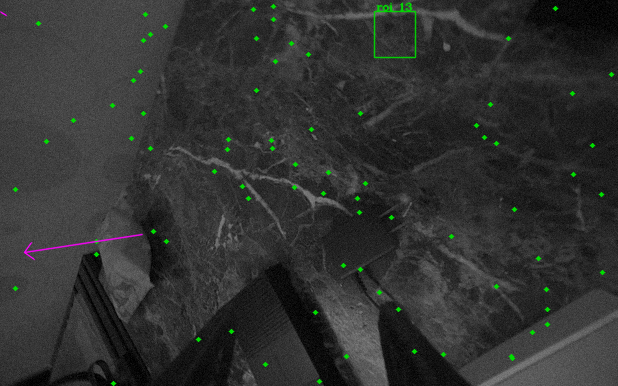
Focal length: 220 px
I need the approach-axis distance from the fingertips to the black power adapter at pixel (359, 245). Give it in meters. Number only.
0.064

